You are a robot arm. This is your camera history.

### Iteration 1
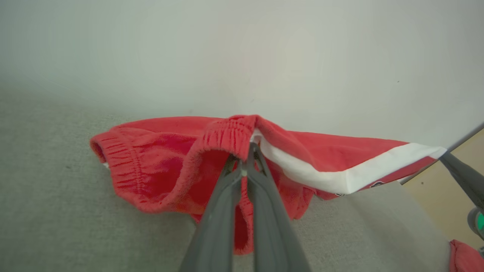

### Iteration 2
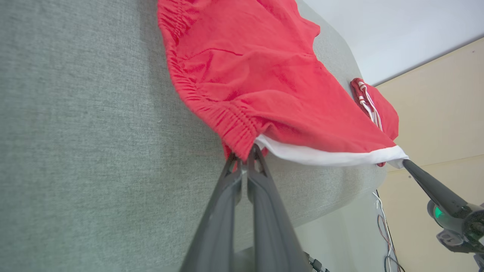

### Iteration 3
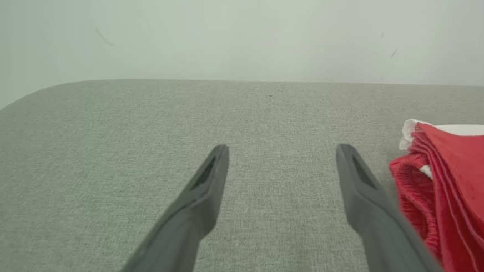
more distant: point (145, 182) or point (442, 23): Point (442, 23)
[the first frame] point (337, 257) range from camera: 18 centimeters
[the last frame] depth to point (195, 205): 8 centimeters
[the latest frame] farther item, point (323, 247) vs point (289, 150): Point (289, 150)
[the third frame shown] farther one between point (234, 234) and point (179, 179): Point (179, 179)
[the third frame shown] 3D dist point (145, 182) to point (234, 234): 9 centimeters
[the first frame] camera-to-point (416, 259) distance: 23 centimeters
